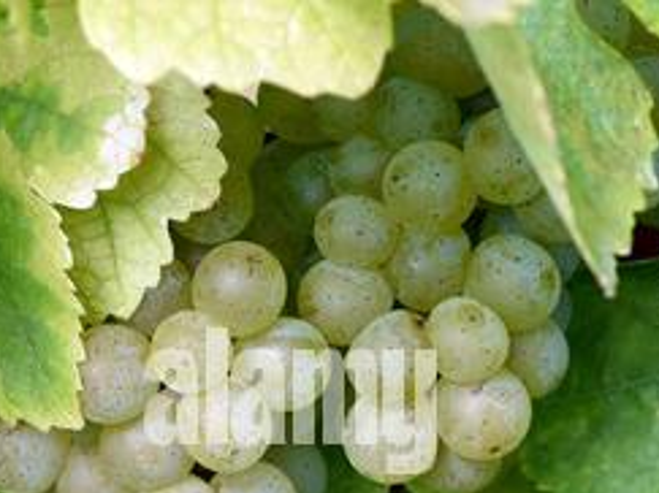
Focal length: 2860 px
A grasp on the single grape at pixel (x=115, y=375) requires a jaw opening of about 0.5 inches.
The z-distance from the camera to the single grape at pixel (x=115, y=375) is 15.9 inches.
